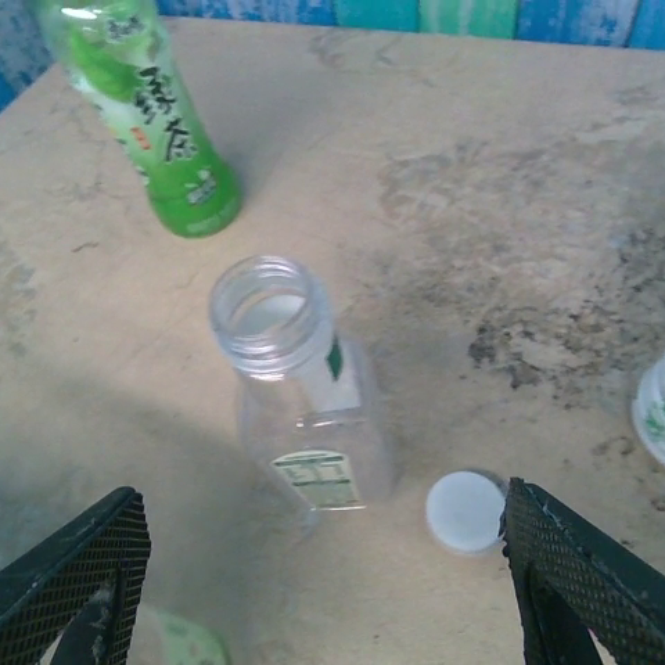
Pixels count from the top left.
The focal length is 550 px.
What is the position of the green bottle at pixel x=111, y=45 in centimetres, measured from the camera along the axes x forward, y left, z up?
(29.9, 11.4, 15.8)

